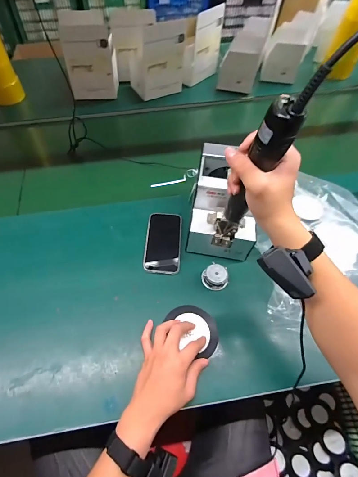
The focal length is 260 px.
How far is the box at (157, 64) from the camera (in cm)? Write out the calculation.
Edge pixels: (159, 22), (154, 99)
Actual span ~ 24.9 cm
Span in the image = sqrt((159 - 154)**2 + (99 - 22)**2) = 77 px
Depth = focal length * actual span / span in the image = 260 * 24.9 / 77 = 84.1 cm
